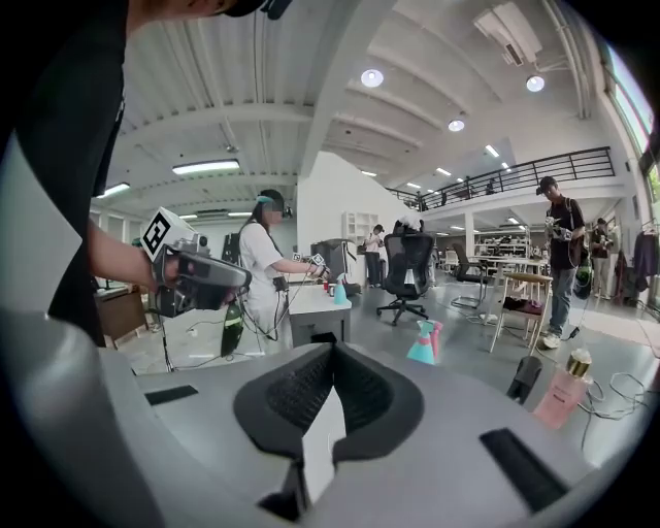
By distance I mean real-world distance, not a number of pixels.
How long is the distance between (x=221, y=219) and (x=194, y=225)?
1136 mm

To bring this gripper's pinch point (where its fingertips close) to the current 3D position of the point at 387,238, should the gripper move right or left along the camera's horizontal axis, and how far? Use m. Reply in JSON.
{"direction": "right", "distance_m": 0.579}

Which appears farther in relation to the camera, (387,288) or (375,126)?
(375,126)

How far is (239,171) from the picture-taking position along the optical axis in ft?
9.566

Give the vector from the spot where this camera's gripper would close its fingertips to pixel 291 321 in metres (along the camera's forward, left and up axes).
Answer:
(0.826, 0.256, -0.305)

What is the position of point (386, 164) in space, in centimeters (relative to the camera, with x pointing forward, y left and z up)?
(681.4, -264.7, 500.3)

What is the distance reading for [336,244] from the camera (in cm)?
277.1

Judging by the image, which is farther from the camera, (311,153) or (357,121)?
(357,121)

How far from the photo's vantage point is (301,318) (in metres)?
0.948

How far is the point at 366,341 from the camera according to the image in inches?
56.67

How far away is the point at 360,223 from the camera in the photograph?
421.6cm

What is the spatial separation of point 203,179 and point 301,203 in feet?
8.601

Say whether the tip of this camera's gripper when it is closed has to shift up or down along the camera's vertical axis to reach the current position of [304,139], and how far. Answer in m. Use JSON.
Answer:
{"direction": "up", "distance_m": 1.998}

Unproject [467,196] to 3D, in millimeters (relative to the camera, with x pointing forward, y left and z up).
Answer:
(4891, -5469, 2772)

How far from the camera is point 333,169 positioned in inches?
151.70

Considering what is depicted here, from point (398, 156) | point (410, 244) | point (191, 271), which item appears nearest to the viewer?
point (191, 271)

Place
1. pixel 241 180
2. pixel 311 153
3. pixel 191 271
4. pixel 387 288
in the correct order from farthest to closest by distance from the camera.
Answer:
pixel 241 180, pixel 311 153, pixel 387 288, pixel 191 271

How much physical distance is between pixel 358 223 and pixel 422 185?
640.1 cm

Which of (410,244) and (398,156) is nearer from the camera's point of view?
(410,244)

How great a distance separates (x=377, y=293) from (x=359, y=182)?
3.127 m

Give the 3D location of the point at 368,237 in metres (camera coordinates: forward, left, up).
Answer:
(4.051, -0.941, 0.710)

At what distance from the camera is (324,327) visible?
142.3cm

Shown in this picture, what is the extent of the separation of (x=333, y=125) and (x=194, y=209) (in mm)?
6115

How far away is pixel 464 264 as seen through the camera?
2.074 metres

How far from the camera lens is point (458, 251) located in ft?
6.997

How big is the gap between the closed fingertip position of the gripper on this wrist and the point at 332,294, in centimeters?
117.5

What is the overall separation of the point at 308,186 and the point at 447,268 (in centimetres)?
623.2
